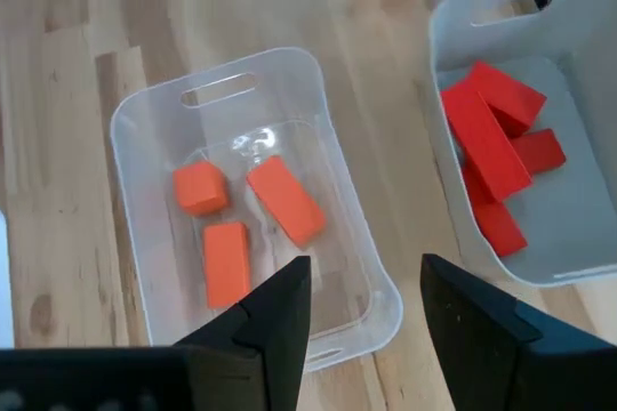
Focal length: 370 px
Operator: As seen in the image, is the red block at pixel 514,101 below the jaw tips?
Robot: No.
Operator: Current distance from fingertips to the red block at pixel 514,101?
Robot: 239 mm.
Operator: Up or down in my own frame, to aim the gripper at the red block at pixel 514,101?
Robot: Up.
